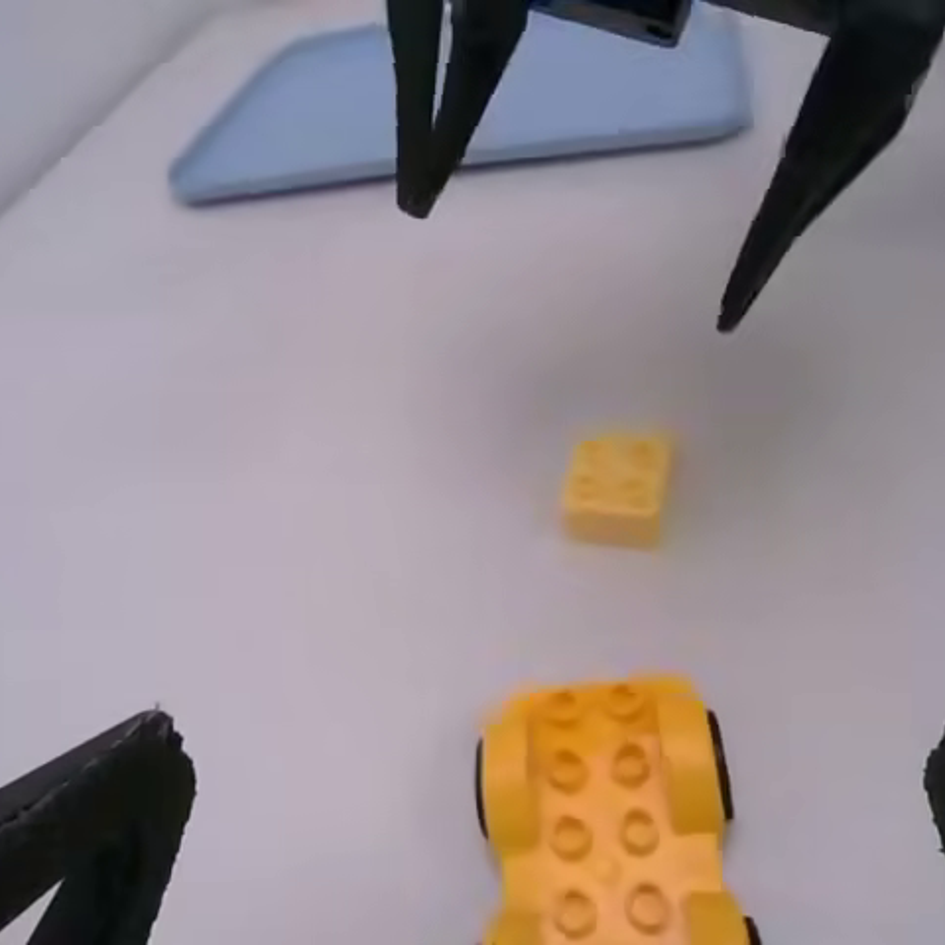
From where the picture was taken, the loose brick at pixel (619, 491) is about twenty-five centimetres away.
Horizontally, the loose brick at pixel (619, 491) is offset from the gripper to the right.
